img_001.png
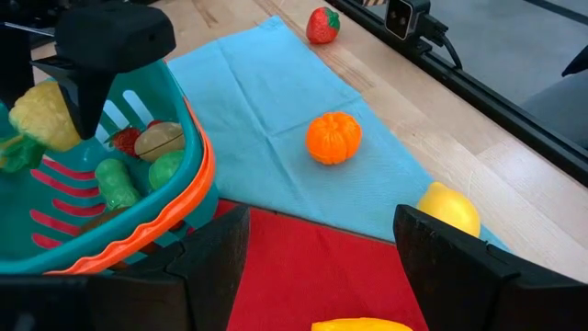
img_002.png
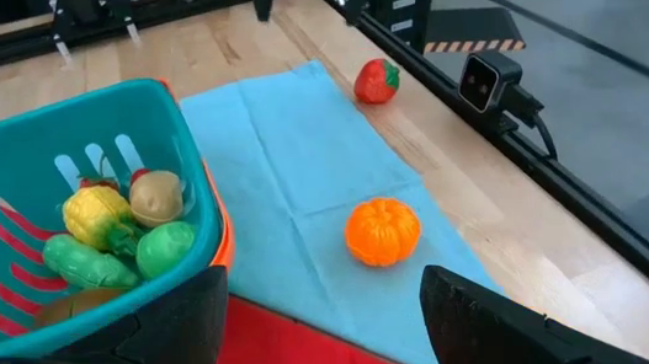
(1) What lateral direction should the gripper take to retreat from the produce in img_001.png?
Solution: right
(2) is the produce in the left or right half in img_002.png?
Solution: left
